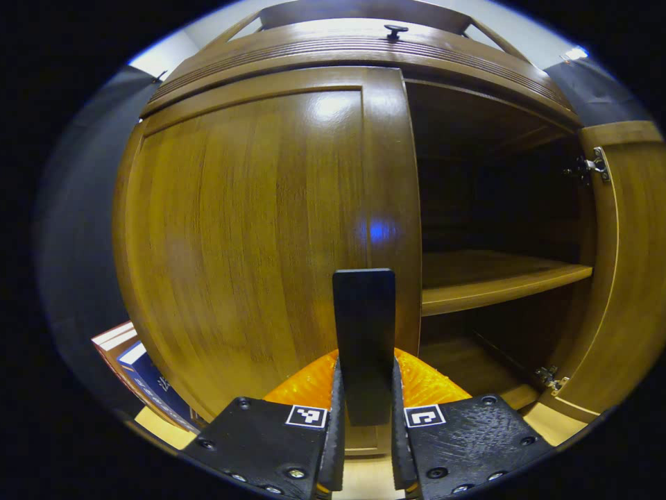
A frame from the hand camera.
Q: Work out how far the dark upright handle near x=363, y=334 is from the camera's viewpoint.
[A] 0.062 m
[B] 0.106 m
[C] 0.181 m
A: B
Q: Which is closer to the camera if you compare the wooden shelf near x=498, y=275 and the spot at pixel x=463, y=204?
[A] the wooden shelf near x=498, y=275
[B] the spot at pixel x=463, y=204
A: A
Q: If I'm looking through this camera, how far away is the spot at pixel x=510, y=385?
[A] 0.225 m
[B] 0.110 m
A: A
